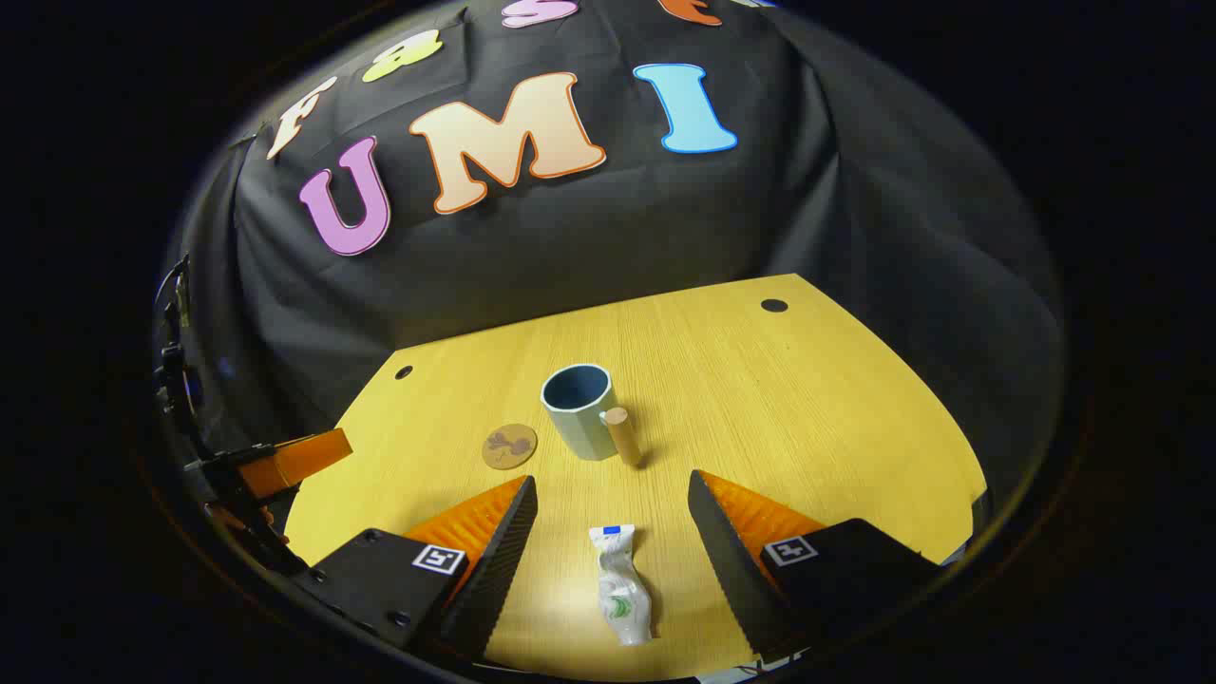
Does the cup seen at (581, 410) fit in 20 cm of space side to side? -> Yes
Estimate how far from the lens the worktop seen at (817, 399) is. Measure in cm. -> It's 33.7 cm away.
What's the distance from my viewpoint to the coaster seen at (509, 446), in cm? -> The camera is 39.6 cm from the coaster seen at (509, 446).
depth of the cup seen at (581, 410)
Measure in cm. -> Roughly 30.1 cm.
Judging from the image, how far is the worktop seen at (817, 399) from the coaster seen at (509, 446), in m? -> It comes to 0.434 m.
